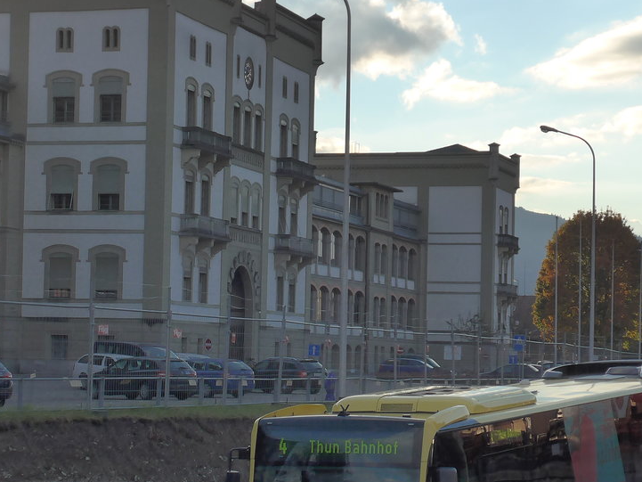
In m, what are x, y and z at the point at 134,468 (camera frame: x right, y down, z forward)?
(-4.06, 4.93, 27.73)

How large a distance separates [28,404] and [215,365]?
23.0 ft

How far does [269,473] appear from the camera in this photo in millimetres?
13096

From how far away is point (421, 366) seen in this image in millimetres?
41452

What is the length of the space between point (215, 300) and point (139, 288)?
4968 mm

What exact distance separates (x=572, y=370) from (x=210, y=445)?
1231 cm

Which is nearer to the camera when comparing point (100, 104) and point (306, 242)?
point (100, 104)

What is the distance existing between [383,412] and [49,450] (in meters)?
14.1

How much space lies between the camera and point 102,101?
6091 centimetres

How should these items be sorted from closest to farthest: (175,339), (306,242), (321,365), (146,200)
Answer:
(175,339), (321,365), (146,200), (306,242)

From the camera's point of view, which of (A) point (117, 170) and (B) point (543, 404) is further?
(A) point (117, 170)

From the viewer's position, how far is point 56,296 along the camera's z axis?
60.5m

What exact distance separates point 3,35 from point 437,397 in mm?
52030

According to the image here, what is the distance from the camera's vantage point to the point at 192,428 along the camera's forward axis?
30.6 meters

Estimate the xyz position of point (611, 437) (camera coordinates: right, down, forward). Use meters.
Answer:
(3.83, 2.59, 16.88)

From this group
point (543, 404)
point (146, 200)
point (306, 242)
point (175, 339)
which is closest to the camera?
point (543, 404)

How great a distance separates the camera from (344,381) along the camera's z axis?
31.0 m

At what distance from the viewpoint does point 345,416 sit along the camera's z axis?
43.2 ft

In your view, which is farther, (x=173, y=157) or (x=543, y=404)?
(x=173, y=157)

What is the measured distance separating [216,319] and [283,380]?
11.5 ft

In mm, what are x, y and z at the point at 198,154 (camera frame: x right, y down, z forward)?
(-5890, -4134, 61804)

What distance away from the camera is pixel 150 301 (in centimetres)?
5900

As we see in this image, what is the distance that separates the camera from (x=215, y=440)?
102 ft
